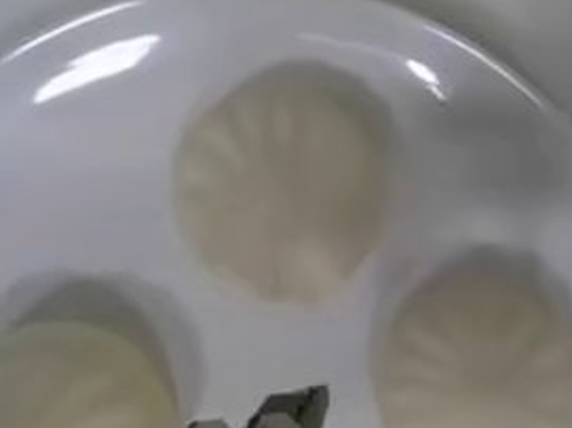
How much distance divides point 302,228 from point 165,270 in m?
0.06

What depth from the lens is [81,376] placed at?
0.27m

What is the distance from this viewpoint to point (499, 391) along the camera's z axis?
266 mm

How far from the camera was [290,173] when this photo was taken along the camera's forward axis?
11.00 inches

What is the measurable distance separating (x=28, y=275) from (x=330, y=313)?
0.11m

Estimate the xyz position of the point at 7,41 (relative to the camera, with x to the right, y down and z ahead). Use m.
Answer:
(-0.105, -0.067, 0.301)

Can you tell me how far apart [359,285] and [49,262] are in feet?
0.38

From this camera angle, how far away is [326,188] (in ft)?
0.91

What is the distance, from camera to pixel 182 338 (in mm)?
281

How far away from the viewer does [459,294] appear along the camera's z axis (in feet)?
0.89

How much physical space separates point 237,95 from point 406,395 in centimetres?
13.4

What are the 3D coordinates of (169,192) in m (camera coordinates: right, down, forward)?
(-0.043, -0.008, 0.285)

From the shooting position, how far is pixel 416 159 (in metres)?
0.28

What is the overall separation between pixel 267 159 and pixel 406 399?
109 millimetres

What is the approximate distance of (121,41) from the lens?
0.915 ft

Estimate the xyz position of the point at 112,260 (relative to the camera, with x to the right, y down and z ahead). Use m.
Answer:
(-0.064, 0.018, 0.285)

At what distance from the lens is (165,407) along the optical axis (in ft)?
0.90
